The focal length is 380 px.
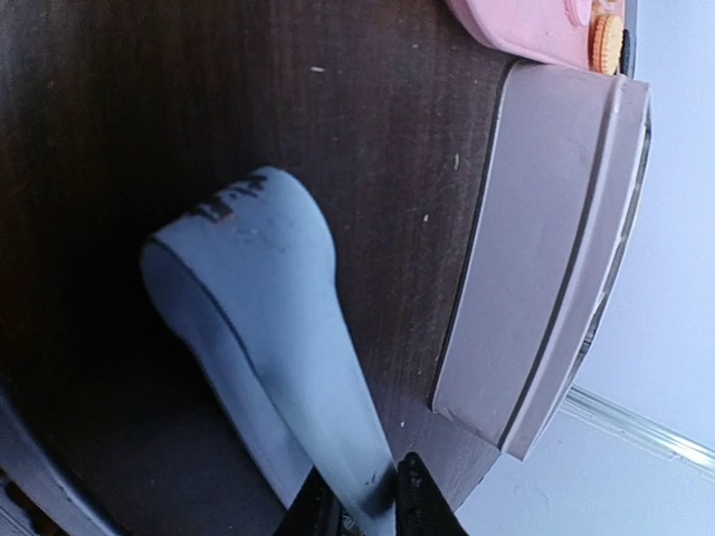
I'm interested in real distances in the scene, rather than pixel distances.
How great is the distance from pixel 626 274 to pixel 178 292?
738 mm

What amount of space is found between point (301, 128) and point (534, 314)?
0.113m

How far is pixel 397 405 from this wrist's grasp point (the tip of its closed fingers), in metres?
0.068

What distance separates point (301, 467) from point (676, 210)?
68.9cm

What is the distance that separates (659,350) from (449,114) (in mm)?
744

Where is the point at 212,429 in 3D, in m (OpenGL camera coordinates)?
(-0.038, -0.042, -0.085)

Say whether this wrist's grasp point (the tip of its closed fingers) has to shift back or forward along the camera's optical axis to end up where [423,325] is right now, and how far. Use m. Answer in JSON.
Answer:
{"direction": "forward", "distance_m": 0.056}

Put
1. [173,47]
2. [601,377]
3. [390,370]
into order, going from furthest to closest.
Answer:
1. [601,377]
2. [390,370]
3. [173,47]

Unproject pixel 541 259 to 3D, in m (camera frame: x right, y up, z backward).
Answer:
(0.068, 0.002, -0.133)

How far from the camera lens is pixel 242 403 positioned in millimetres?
84

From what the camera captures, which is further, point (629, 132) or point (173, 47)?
point (629, 132)

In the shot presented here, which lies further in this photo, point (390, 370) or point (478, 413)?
point (478, 413)

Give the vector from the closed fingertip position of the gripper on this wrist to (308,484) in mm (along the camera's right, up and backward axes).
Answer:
(-14, 6, 19)

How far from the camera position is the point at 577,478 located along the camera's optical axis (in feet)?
1.824

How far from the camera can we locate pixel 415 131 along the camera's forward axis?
10.3 cm

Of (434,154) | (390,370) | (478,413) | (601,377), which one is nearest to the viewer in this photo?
(434,154)

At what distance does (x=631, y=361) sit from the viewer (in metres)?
0.618

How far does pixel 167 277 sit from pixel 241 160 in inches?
1.03

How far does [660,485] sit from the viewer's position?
49.8 centimetres

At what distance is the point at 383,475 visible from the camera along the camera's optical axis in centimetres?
7.6

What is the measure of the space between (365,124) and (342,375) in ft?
0.193

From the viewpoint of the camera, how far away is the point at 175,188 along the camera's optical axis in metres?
0.061

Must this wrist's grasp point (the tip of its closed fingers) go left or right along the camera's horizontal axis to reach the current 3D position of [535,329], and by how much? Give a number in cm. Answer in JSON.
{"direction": "right", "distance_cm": 6.7}

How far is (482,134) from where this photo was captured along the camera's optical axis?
0.132 meters

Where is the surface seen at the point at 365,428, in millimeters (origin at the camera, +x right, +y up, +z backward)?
(1, -32, -70)

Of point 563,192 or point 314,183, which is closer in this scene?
point 314,183

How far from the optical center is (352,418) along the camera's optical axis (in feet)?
0.222
